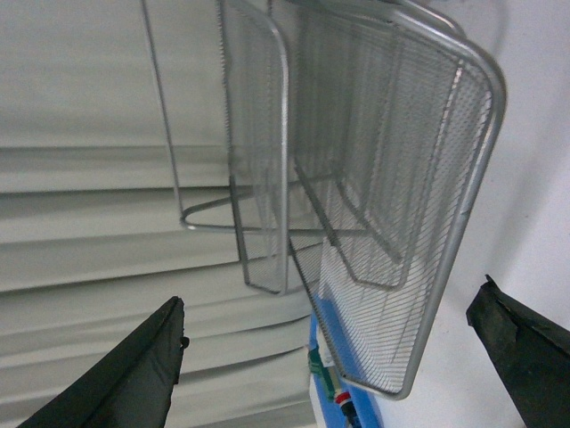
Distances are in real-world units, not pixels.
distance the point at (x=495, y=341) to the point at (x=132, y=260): 62 cm
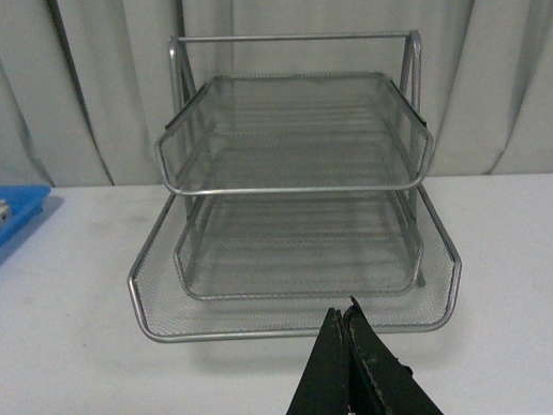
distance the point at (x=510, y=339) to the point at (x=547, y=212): 29 cm
